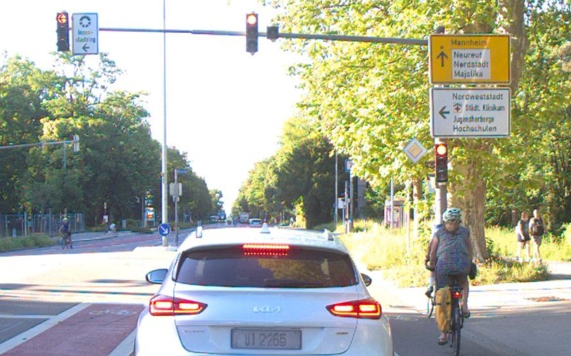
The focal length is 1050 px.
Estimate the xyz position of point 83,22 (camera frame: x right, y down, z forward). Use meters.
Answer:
(-4.49, -3.29, 23.35)

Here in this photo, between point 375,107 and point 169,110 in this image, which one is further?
point 169,110

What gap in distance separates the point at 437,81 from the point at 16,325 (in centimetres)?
1134

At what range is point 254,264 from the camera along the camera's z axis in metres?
6.87

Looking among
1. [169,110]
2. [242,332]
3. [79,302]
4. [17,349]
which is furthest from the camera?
[169,110]

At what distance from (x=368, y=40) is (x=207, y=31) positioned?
11.8 ft

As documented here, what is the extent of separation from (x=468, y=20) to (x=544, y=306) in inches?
373

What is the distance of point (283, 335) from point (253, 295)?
32cm

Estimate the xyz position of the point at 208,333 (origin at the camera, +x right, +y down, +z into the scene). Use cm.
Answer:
(-49, 96, 668)

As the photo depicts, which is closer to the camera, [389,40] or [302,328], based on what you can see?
[302,328]

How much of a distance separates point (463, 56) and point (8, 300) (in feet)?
35.7

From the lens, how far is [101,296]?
2127 cm

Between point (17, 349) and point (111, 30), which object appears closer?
point (17, 349)

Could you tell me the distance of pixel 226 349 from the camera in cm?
667

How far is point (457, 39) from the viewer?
23.1 m

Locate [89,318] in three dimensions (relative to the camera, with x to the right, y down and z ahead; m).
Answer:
(-3.12, 2.14, 16.52)

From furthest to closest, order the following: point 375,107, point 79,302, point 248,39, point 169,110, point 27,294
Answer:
point 169,110, point 375,107, point 248,39, point 27,294, point 79,302

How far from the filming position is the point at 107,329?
14.9m

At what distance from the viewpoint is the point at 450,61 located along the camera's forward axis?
23.0 m

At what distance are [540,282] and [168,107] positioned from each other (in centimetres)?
2766

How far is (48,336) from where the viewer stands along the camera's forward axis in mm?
14020

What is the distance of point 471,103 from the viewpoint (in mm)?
23069

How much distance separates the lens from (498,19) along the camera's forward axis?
26014mm
